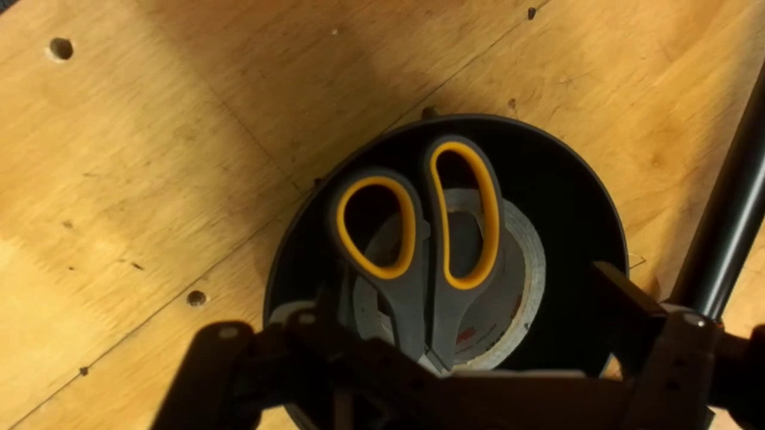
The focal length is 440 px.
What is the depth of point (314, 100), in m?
0.225
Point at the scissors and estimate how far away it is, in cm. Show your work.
Position in the image: (428, 296)
Edge pixels: (375, 288), (500, 210)
Apparent size = √((500 - 375)² + (288 - 210)²) = 147 px
True size ≈ 6.4 cm
Depth = focal length · true size / apparent size = 440 · 6.4 / 147 = 19.2 cm
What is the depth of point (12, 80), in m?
0.197
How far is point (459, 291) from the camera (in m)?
0.192
